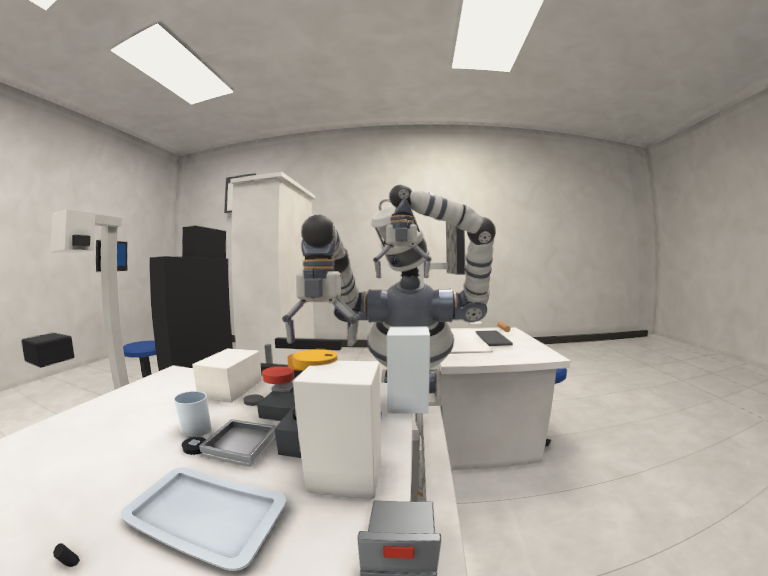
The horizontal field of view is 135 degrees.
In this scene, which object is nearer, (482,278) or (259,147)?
(482,278)

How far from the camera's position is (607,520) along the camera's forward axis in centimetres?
97.1

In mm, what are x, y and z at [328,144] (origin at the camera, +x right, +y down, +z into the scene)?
(-860, -2223, 4651)

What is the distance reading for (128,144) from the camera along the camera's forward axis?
3.561m

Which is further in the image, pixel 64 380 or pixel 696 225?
pixel 696 225

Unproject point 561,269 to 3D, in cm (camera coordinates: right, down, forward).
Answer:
(271.2, -28.3, 445.6)

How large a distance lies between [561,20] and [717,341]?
4.477 m

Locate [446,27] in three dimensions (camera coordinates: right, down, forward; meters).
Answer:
(0.565, -2.356, 2.241)

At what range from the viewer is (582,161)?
14.115 feet

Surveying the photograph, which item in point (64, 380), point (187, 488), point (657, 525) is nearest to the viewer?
point (187, 488)

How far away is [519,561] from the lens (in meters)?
0.885

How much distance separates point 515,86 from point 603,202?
2.508 m

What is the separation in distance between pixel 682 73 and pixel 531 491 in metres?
4.301

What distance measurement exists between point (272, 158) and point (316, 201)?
1.100 metres

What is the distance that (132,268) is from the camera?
3960 mm

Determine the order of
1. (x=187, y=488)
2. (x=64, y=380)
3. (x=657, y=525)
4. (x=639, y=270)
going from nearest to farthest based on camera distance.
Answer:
(x=187, y=488) → (x=657, y=525) → (x=64, y=380) → (x=639, y=270)

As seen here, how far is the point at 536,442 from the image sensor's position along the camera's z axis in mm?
1578

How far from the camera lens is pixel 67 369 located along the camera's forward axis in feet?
8.562

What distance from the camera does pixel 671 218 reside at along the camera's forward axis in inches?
149.06

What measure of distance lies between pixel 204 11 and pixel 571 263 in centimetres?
550.9

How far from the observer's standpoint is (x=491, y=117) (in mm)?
4109

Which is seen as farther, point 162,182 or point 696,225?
point 162,182

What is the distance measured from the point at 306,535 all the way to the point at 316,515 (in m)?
0.041
